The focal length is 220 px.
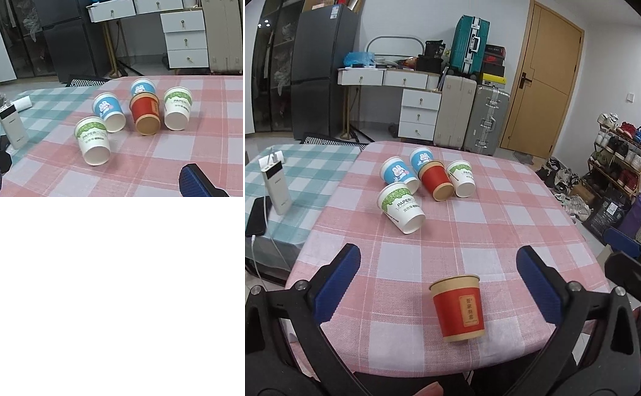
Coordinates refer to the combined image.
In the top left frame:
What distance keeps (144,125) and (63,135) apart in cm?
21.0

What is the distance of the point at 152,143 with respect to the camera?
42.2 centimetres

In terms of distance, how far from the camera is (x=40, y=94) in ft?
3.656

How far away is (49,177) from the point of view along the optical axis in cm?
39.2

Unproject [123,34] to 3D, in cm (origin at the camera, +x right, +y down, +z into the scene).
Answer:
(3.2, -70.4, 232.8)

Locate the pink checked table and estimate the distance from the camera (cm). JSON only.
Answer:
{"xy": [239, 179], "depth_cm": 28.6}

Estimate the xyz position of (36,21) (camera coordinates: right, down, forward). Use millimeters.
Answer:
(-991, -939, 2338)

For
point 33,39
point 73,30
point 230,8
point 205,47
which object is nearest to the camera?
point 230,8

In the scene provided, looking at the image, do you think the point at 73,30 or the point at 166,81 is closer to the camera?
the point at 166,81

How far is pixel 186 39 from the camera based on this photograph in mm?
1707

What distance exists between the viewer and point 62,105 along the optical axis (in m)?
0.910

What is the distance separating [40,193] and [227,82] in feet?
1.913

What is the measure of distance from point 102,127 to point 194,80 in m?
0.387

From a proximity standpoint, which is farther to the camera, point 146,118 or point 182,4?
point 182,4

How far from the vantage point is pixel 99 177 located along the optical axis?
36.8 centimetres

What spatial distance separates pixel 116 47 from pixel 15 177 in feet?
6.979

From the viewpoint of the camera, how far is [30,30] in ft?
7.970

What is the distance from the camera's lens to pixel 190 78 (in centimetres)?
68.6

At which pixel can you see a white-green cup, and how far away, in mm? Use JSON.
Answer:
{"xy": [93, 140], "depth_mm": 389}
